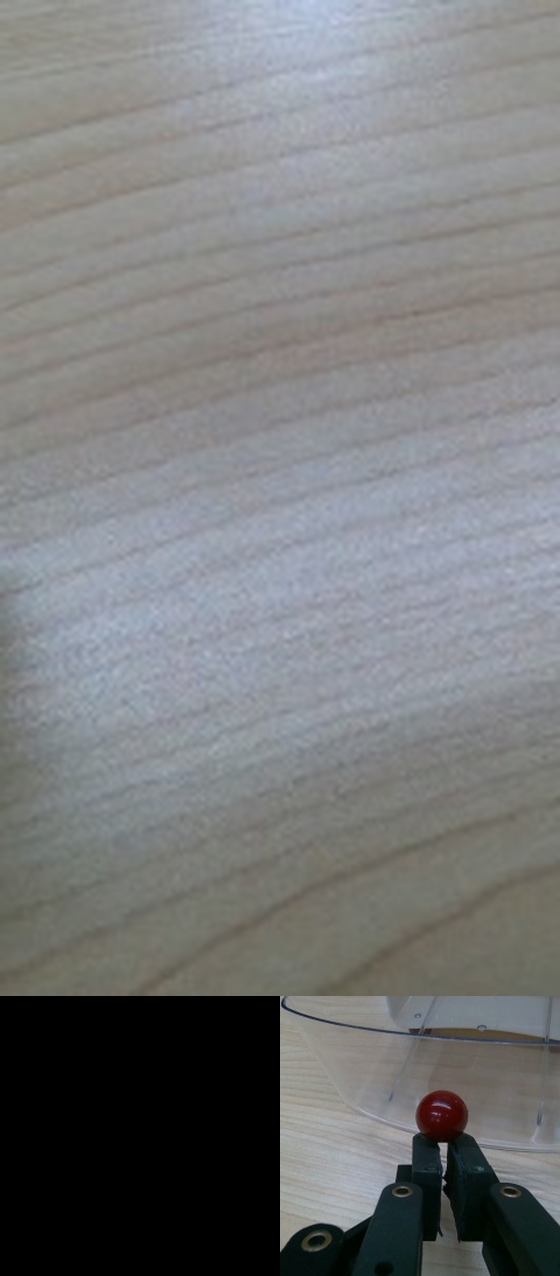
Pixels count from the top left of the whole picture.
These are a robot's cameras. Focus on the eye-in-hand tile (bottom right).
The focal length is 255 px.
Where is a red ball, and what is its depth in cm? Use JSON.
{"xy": [440, 1116], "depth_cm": 9.3}
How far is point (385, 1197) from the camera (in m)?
0.07
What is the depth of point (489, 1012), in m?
0.20
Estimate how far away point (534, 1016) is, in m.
0.19
